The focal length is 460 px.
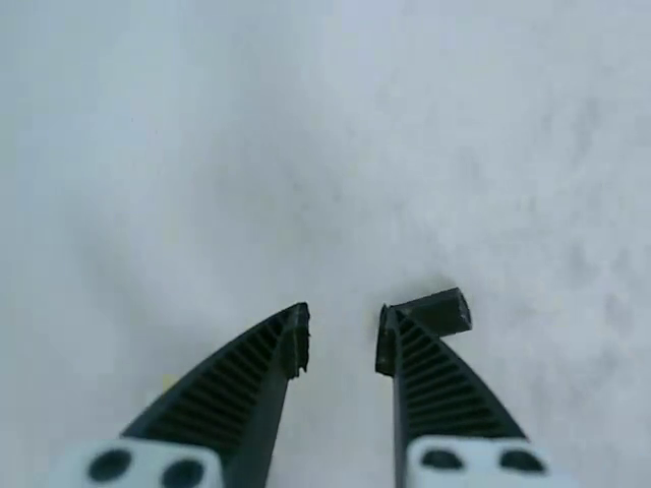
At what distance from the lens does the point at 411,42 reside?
0.638 feet

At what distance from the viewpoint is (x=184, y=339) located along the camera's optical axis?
0.842ft

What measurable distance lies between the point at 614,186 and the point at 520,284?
0.161ft

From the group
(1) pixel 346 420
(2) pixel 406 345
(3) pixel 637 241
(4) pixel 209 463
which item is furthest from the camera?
(1) pixel 346 420

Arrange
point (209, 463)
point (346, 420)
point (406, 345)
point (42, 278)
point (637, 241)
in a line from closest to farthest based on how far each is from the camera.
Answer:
point (209, 463)
point (406, 345)
point (637, 241)
point (346, 420)
point (42, 278)

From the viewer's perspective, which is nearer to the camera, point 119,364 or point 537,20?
point 537,20

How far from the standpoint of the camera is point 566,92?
0.17 meters

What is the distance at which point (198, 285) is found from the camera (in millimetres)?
250

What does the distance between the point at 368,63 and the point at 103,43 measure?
164mm

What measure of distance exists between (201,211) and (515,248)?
0.16m

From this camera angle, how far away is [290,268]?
22.6 cm

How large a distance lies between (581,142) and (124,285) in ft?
0.81

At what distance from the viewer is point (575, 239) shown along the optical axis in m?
0.17

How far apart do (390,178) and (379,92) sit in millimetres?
38

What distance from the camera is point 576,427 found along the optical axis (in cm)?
18.0

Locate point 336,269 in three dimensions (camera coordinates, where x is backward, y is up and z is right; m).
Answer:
(-0.216, -0.012, 0.001)

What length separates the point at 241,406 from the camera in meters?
0.09

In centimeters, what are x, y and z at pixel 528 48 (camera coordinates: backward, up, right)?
(-17.7, 7.5, 7.4)

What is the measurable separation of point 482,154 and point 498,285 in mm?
54

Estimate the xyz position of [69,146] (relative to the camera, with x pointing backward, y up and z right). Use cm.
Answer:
(-28.1, 5.9, -16.2)

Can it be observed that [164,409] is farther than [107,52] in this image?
No

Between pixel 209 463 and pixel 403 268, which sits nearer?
pixel 209 463

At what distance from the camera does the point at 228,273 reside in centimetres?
24.1
